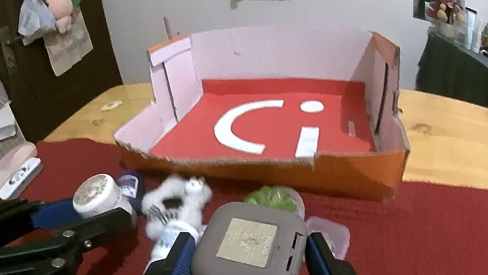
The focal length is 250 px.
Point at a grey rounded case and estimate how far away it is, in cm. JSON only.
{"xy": [251, 254], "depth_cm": 10.3}
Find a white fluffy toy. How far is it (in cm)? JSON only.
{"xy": [177, 201], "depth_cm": 20.3}
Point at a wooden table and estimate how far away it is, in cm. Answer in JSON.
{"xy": [454, 134], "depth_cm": 26.7}
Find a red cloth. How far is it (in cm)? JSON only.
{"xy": [434, 260], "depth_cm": 14.2}
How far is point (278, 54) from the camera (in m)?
0.335
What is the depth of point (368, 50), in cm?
28.5
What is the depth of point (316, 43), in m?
0.307
